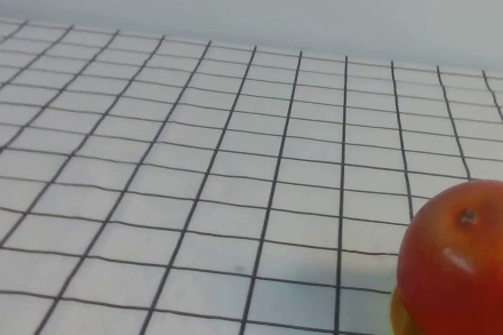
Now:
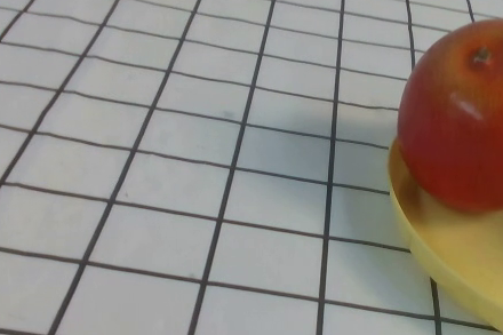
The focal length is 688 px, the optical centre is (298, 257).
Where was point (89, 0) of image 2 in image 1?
[112, 169]
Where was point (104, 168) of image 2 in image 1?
[124, 329]
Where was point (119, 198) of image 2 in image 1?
out of view
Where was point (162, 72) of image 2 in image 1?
[178, 232]
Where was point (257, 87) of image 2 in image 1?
[266, 240]
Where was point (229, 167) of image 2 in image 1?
[240, 321]
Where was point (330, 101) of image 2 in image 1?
[335, 249]
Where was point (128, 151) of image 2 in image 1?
[146, 311]
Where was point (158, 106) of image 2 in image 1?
[174, 265]
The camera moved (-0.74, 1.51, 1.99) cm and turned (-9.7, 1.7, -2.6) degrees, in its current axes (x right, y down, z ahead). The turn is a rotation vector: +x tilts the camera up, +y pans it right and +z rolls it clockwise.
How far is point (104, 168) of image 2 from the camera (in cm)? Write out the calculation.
In image 1: (124, 329)
Lens distortion: small
Without the rotation = (124, 329) rotated by (9.7, -1.7, 2.6) degrees = (102, 204)
Shift in y = 204 - 168 = 36 px
Pixels from centre = 204 - 257 = -53 px
Depth = (focal length · move down - pixels from centre · move ahead) / shift = (688 · 1.51 - (-53) · 1.99) / 36 = (1038.88 - (-105.47)) / 36 = 1144.35 / 36 = 31.8 cm
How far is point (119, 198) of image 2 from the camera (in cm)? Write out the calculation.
In image 1: out of view, so can't triangulate
Depth ≈ 31.1 cm
